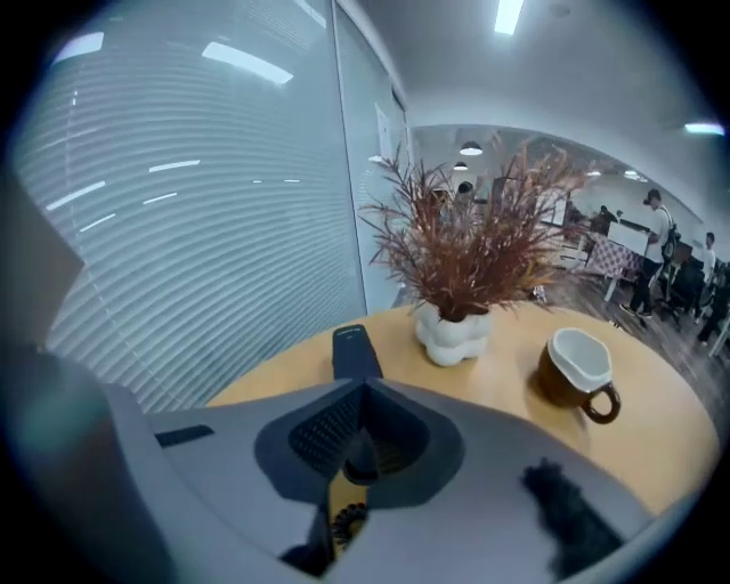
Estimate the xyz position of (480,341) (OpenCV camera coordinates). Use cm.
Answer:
(16.0, 7.4, 21.5)

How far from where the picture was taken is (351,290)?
3.149 feet

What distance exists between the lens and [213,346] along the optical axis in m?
0.33

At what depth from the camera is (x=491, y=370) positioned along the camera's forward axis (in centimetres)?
21.2

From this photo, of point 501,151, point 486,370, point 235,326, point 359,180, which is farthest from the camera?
point 501,151

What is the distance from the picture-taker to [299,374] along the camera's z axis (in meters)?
0.25

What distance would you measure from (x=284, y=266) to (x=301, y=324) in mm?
234

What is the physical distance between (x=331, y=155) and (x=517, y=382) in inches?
36.17

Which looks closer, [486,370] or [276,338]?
[486,370]

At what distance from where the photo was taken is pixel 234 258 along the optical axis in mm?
365

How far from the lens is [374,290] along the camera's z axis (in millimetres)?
1270

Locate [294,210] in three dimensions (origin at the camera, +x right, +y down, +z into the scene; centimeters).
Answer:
(-24.8, -26.6, 52.2)

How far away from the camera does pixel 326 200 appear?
65.7cm

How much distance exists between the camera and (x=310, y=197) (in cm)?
57.7

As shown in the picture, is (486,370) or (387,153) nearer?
(486,370)

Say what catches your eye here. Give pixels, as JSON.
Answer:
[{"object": "handset", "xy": [355, 348]}, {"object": "coiled cord", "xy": [348, 520]}]

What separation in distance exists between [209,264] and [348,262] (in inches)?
25.26

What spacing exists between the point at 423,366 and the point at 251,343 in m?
0.47
